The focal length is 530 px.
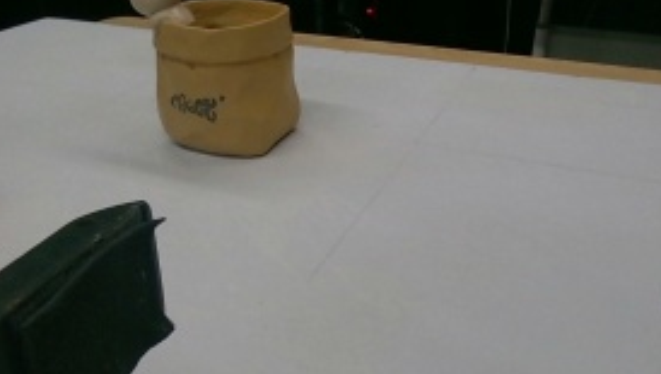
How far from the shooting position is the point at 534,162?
0.29 m

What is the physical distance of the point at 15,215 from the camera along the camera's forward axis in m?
0.28

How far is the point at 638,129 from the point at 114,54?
1.468 ft

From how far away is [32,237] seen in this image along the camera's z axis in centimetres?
26.1

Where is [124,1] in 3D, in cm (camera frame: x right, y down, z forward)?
(-58.1, -52.7, 155.5)

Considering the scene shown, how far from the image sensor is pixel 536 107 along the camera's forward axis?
1.165ft

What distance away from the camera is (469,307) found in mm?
199

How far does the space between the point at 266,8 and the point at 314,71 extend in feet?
0.39

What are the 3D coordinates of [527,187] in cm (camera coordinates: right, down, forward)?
(10.4, 0.0, 27.0)

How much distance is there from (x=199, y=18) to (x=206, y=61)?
50mm

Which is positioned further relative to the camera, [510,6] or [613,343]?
[510,6]

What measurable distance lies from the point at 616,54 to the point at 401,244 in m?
1.61

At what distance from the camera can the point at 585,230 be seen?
23.4 cm

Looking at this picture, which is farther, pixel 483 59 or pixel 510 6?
pixel 510 6

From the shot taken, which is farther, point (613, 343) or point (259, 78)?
point (259, 78)

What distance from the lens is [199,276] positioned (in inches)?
8.98

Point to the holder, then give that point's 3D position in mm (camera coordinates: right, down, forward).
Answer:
(225, 76), at (-56, -60, 291)

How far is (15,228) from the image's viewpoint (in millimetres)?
271
